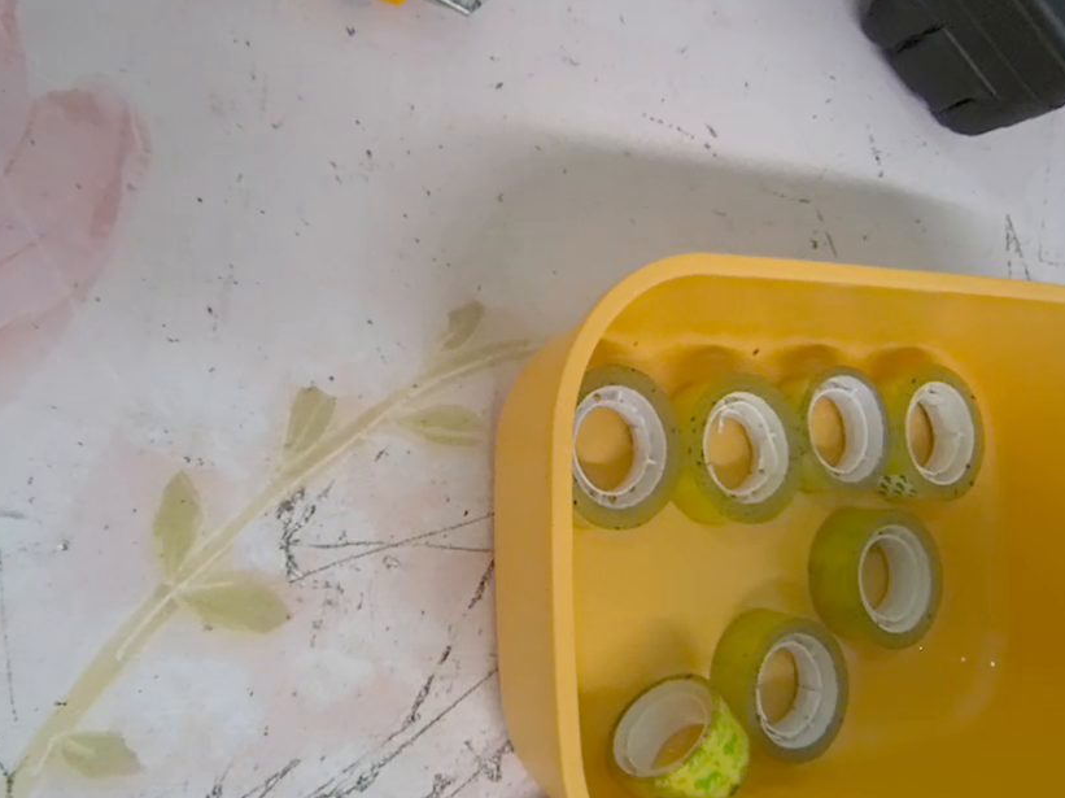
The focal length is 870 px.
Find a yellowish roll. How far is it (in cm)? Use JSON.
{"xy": [677, 740], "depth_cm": 27.8}
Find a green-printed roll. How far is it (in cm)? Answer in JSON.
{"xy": [876, 561], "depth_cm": 32.2}
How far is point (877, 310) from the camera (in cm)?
29.2
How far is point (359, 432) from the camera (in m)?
0.26
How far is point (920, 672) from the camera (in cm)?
33.2
